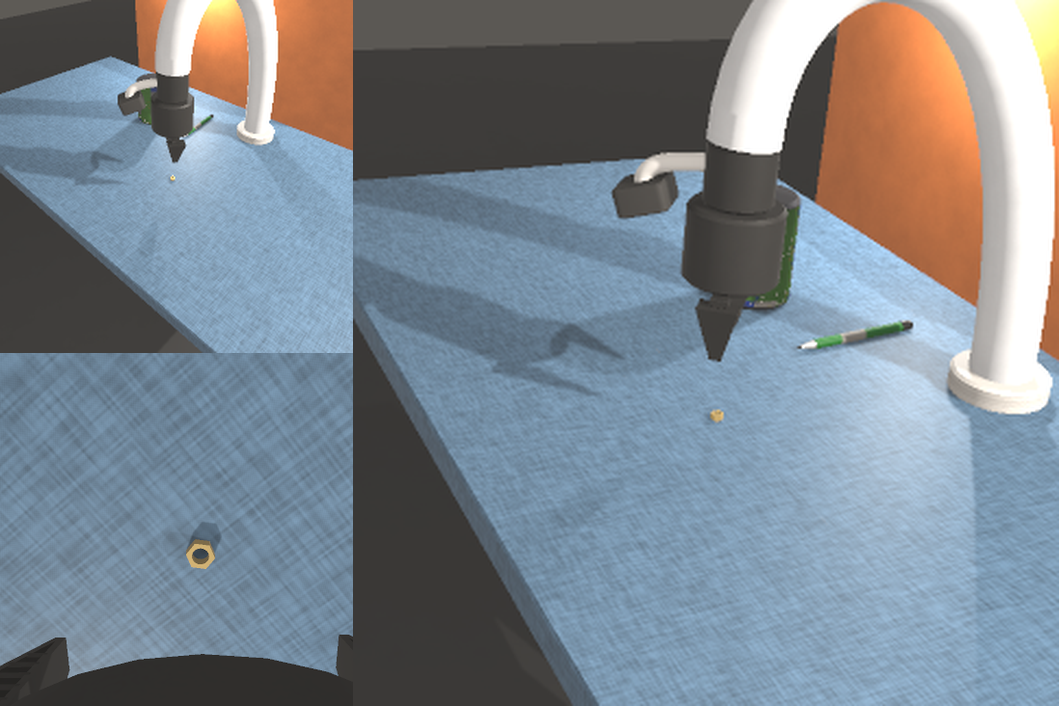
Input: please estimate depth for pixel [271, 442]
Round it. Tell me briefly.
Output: It's 17 cm away.
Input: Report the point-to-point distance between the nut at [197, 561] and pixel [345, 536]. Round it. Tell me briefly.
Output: Estimated: 6 cm.
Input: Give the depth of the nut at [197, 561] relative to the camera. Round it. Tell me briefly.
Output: Around 18 cm.
